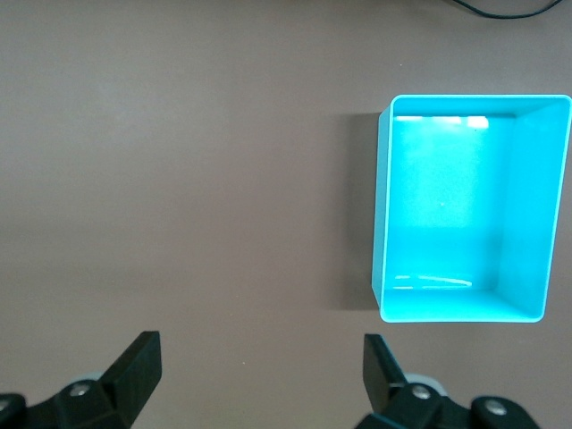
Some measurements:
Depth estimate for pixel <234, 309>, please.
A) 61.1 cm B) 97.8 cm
A
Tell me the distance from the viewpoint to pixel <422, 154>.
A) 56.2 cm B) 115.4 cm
A
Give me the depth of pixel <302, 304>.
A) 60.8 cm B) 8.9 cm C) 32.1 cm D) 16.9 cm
A
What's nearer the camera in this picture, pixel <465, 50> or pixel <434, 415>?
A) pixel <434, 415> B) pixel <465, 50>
A
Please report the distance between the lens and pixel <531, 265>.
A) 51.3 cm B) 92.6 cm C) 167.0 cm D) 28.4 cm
A
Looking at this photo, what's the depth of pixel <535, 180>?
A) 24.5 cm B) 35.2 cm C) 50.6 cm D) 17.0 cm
C
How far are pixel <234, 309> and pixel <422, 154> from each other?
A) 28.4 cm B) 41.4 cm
B
